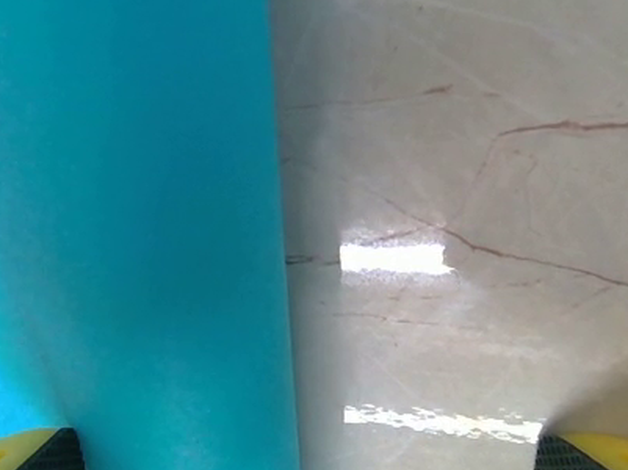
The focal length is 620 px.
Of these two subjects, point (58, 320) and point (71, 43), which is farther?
point (58, 320)

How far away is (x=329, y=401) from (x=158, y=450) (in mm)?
28

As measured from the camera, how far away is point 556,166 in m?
0.068

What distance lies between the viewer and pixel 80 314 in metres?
0.089

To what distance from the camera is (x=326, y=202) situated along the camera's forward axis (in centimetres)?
7.8

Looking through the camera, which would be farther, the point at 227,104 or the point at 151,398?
the point at 151,398

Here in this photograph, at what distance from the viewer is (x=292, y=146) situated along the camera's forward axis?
0.075 m

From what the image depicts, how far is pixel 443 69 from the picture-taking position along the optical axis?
65 millimetres

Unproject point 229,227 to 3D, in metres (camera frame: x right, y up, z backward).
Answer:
(-0.011, 0.001, -0.079)

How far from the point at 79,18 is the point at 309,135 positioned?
0.097 ft

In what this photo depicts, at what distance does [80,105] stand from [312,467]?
0.233ft

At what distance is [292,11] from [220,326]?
0.043m

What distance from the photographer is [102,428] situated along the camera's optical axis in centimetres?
9.7

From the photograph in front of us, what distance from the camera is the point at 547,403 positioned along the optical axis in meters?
0.085

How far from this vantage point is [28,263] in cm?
8.9

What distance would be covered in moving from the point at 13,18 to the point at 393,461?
84mm

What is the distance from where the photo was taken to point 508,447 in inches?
3.62

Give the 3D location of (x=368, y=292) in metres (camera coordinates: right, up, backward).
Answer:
(0.007, -0.008, -0.084)

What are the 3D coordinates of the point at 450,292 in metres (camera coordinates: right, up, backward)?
(0.018, -0.007, -0.080)

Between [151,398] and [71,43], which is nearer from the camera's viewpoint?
[71,43]

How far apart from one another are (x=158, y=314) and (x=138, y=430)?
0.074 ft
